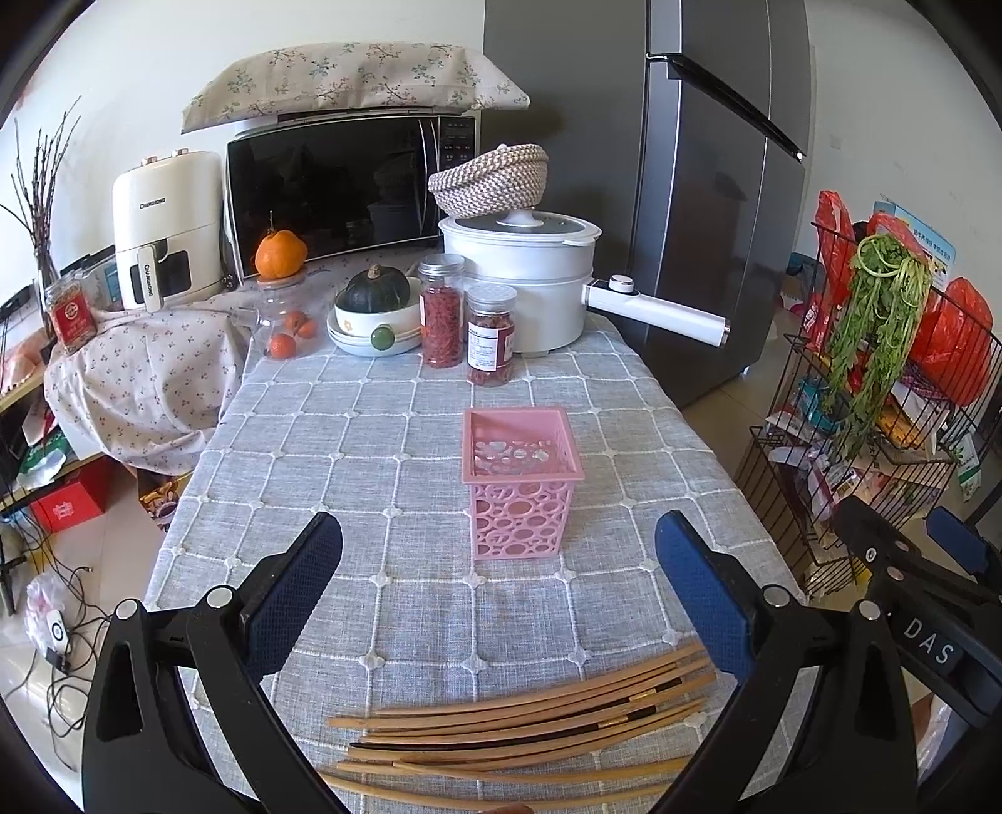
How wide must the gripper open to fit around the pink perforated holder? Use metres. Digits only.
0.069
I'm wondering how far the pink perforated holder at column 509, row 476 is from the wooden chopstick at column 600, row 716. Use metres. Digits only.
0.178
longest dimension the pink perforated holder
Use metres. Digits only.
0.121
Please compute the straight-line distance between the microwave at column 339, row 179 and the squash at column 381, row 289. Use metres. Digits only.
0.238
